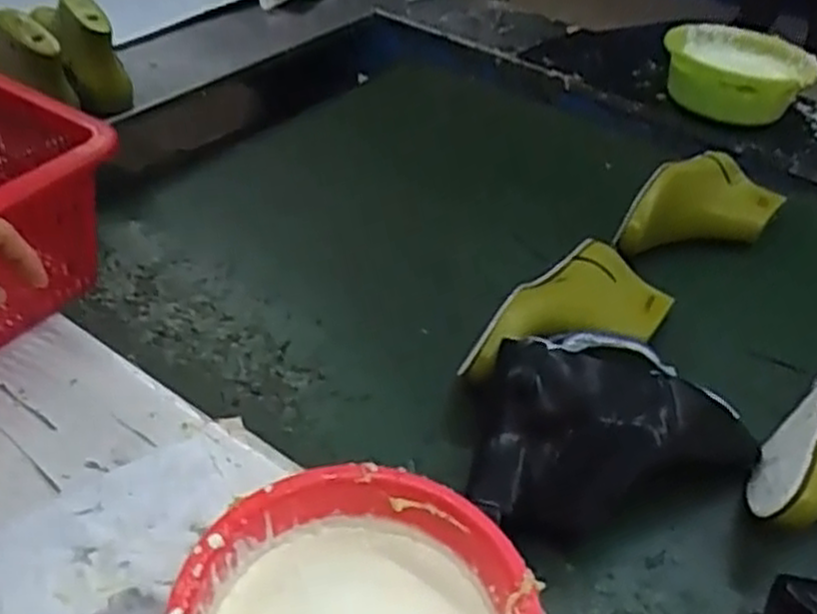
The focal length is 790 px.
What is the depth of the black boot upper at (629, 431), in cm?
60.2
